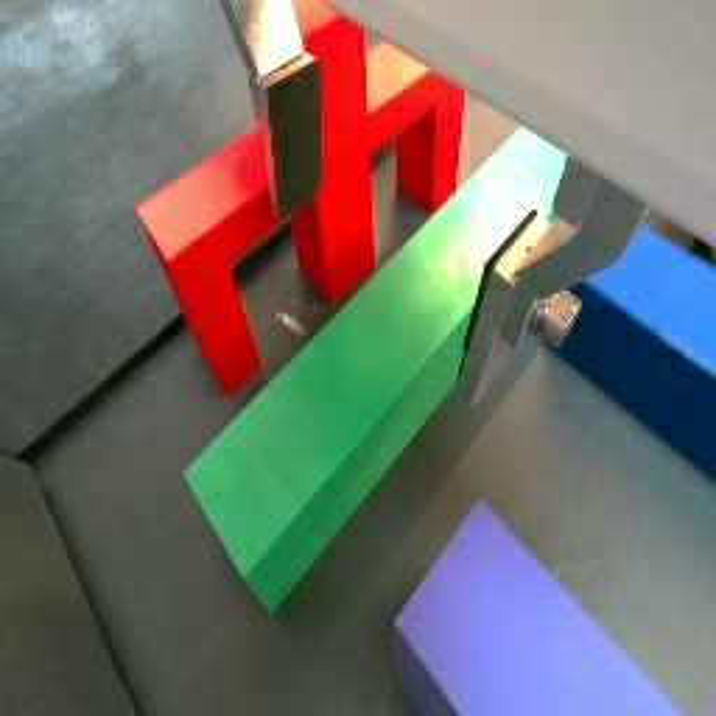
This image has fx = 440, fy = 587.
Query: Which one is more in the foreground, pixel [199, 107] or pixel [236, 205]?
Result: Pixel [236, 205]
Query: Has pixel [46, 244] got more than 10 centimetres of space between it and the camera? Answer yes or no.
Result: Yes
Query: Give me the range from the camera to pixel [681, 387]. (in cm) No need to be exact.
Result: 16 centimetres
